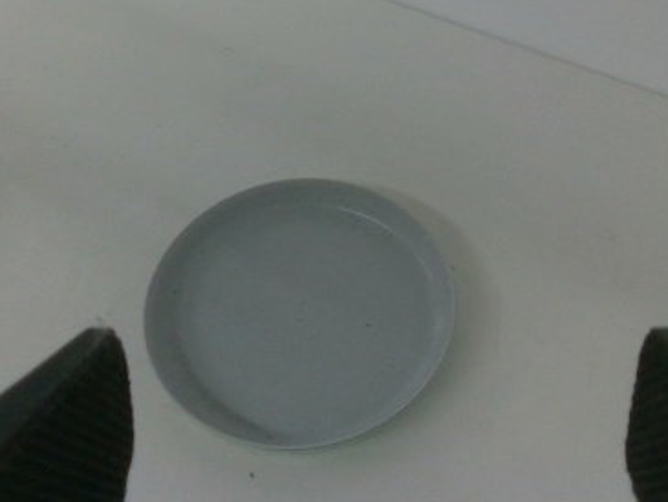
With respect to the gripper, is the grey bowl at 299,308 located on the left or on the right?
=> Left
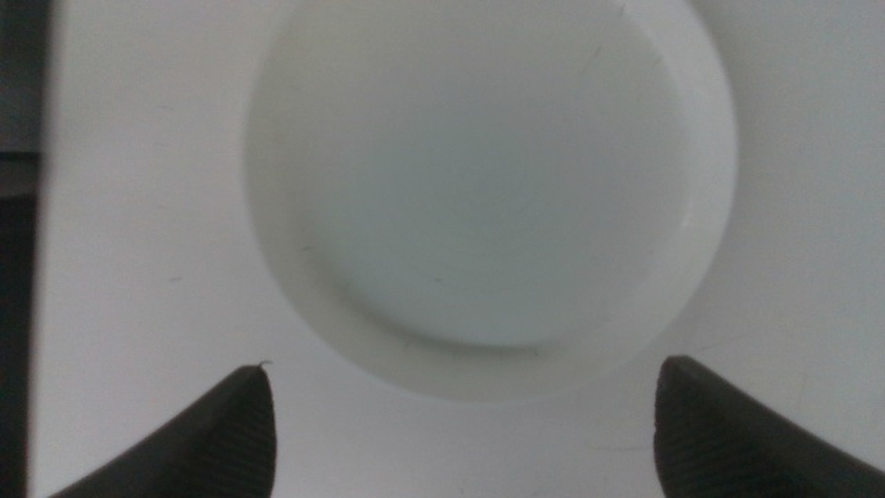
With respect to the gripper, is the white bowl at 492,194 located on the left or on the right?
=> Right
